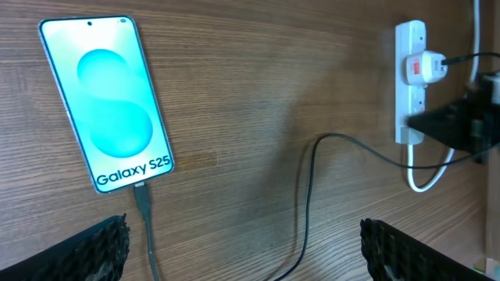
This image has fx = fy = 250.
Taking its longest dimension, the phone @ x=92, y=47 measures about 14 cm.
